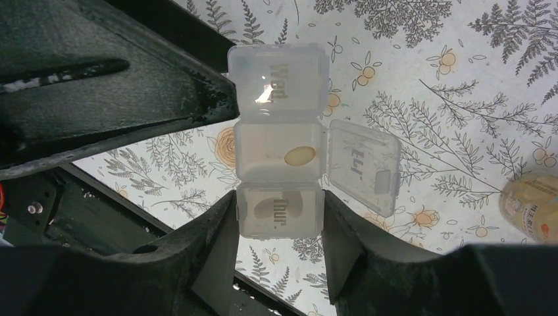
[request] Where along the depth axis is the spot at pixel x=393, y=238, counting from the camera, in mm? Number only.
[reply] 85
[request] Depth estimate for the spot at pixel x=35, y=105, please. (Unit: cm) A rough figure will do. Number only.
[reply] 8
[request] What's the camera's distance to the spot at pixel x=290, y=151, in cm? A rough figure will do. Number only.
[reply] 12
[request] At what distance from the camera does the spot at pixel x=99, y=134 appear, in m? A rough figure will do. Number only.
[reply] 0.09
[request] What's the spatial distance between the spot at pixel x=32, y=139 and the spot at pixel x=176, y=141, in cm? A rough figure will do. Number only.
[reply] 19
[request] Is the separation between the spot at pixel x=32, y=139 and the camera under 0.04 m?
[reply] no
